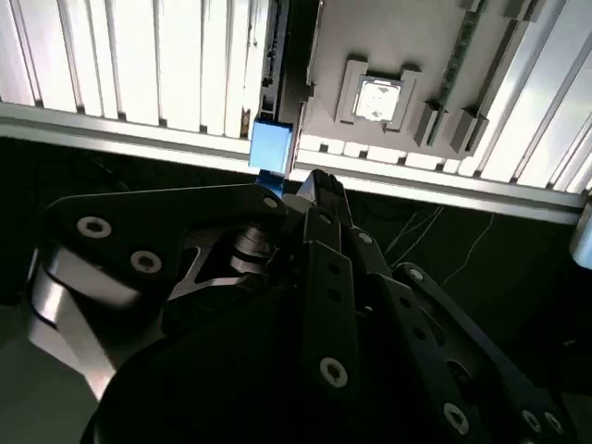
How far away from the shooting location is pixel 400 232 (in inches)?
57.19

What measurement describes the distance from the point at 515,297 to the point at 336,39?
5.765 feet

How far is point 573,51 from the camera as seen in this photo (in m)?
0.308

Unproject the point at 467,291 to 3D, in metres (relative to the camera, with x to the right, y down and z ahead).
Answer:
(0.780, 0.323, 1.643)

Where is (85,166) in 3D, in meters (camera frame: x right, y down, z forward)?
(-0.758, -0.197, 1.315)

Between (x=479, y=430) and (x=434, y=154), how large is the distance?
32.2 cm

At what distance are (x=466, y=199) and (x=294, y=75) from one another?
0.282 meters

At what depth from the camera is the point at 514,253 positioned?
1.515m

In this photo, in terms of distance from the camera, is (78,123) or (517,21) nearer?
(517,21)

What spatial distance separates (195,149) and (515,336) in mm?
2027

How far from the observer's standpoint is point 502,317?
5.727ft

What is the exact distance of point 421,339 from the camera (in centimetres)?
8.6

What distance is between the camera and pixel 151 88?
338 millimetres

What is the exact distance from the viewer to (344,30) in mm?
297

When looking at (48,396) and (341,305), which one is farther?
(48,396)

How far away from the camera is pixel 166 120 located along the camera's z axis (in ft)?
1.168

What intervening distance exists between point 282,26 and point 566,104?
0.999 feet

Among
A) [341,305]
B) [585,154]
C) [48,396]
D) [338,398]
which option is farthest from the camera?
[48,396]

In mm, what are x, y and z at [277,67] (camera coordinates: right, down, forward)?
(-9, -74, 177)

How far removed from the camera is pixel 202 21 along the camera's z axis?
0.306m

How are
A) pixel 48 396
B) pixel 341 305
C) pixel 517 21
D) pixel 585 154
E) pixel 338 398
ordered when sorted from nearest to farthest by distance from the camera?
pixel 338 398 → pixel 341 305 → pixel 517 21 → pixel 585 154 → pixel 48 396

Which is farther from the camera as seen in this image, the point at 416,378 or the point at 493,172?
the point at 493,172

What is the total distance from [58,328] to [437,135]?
1.043ft
